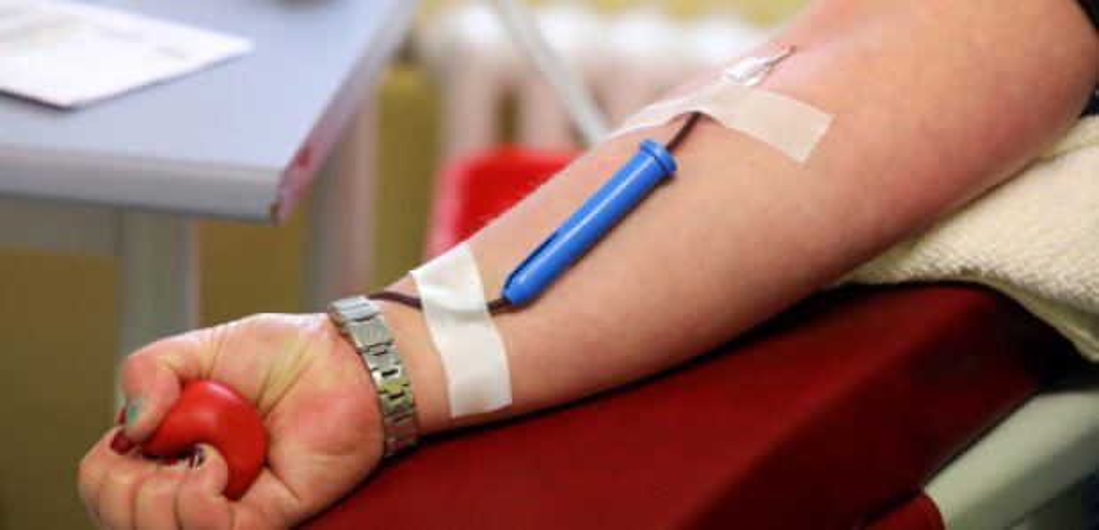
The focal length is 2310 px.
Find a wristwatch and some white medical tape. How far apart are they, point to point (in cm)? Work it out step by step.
Wristwatch: at (381, 369), depth ~ 86.7 cm
White medical tape: at (746, 116), depth ~ 94.4 cm
Offset across the image ~ 17.4 cm
Depth offset = 94.4 - 86.7 = 7.7 cm
Total distance = sqrt(offset across the image**2 + depth offset**2) = sqrt(17.4**2 + 7.7**2) = 19.0 cm
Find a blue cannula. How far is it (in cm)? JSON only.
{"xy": [589, 223], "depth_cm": 90.2}
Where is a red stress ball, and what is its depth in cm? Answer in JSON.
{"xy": [216, 431], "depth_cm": 82.9}
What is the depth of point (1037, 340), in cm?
99.3
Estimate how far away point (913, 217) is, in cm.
93.8
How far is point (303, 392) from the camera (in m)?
0.86
